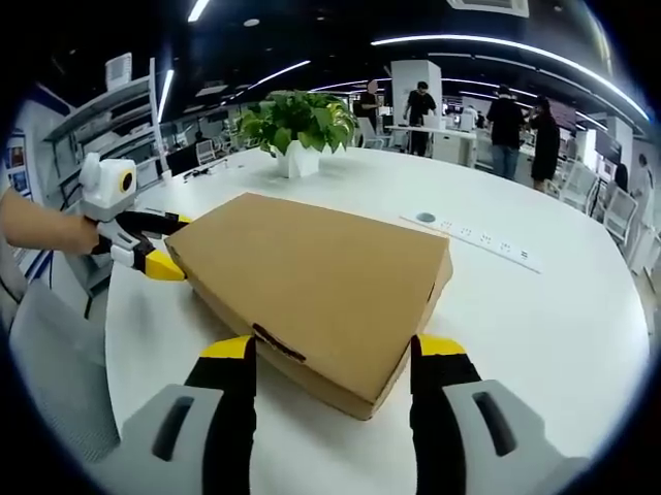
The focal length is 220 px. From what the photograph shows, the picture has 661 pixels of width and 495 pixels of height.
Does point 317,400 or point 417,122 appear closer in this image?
point 317,400

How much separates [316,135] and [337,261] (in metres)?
0.53

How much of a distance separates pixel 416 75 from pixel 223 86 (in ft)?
16.56

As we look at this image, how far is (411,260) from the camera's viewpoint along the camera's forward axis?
0.498 ft

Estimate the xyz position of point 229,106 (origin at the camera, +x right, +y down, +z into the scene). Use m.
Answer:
(-3.032, -4.127, 5.073)

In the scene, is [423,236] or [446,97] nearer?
[423,236]

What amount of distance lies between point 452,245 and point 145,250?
0.42 metres

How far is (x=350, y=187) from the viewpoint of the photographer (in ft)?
1.88

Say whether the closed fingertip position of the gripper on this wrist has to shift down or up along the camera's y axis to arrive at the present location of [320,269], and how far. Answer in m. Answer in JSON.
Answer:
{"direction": "up", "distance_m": 0.037}

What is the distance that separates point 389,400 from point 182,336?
0.798 feet

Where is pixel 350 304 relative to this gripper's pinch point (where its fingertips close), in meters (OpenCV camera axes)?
(0.000, -0.020, -0.004)

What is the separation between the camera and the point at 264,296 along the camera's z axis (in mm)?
135

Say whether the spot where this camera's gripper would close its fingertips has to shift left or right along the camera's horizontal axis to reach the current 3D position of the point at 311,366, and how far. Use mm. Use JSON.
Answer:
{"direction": "left", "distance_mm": 21}

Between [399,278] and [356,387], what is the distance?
7.7 centimetres

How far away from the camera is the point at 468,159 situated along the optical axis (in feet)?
8.06

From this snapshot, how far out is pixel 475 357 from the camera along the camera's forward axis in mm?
160

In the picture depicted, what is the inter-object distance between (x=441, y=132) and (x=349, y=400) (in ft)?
10.28

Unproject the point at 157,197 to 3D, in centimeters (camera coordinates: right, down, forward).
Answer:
(-87.7, -23.5, 82.6)

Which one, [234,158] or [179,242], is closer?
[179,242]

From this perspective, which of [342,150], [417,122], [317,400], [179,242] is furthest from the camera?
[417,122]

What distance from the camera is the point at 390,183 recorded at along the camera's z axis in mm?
587

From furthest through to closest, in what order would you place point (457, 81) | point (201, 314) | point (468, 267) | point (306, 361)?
point (457, 81)
point (468, 267)
point (201, 314)
point (306, 361)

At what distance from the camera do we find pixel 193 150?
2.26 meters

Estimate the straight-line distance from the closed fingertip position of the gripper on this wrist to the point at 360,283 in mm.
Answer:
33

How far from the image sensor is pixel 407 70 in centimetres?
380.1

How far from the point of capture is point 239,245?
0.19 metres

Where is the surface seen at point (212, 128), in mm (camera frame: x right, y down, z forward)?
(-3477, -3395, 5043)
